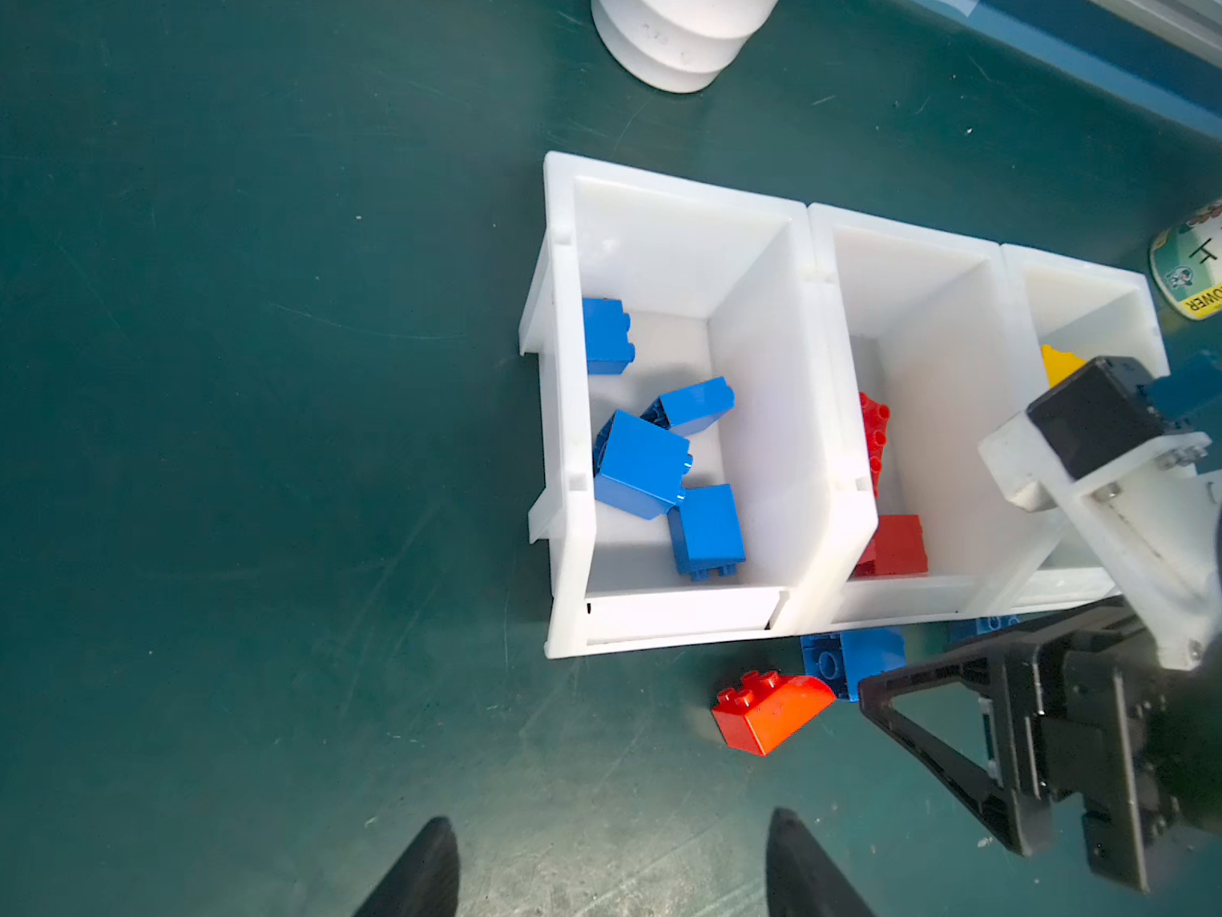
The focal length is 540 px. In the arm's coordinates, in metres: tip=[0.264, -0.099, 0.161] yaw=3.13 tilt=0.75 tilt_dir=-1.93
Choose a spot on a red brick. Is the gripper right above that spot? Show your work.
Red brick: at (765, 712)
Where the gripper would land: (500, 713)
Offset right in the picture ≈ 0.115 m
Offset up in the picture ≈ -0.002 m
Picture right, in the arm's axes = (cos(yaw), sin(yaw)) = (cos(3.13), sin(3.13)) = (-1.000, 0.012)
Picture up, in the arm's axes = (-sin(yaw), cos(yaw)) = (-0.012, -1.000)
Move = offset right · picture right + offset up · picture up = 0.115 · (-1.000, 0.012) + (-0.002) · (-0.012, -1.000) = (-0.115, 0.003) m
Goal = tip + move = (0.264, -0.099) + (-0.115, 0.003) = (0.149, -0.096) m
Distance to move = √((-0.115)² + 0.003²) = 0.115 m
Lined up (within 0.02 m)? 0.115 ≥ 0.02, so no
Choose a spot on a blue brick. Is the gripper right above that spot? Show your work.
Blue brick: at (853, 660)
Where the gripper would land: (500, 713)
Offset right in the picture ≈ 0.166 m
Offset up in the picture ≈ 0.019 m
Picture right, in the arm's axes = (cos(yaw), sin(yaw)) = (cos(3.13), sin(3.13)) = (-1.000, 0.012)
Picture up, in the arm's axes = (-sin(yaw), cos(yaw)) = (-0.012, -1.000)
Move = offset right · picture right + offset up · picture up = 0.166 · (-1.000, 0.012) + 0.019 · (-0.012, -1.000) = (-0.166, -0.017) m
Goal = tip + move = (0.264, -0.099) + (-0.166, -0.017) = (0.098, -0.116) m
Distance to move = √((-0.166)² + (-0.017)²) = 0.167 m
Lined up (within 0.02 m)? 0.167 ≥ 0.02, so no
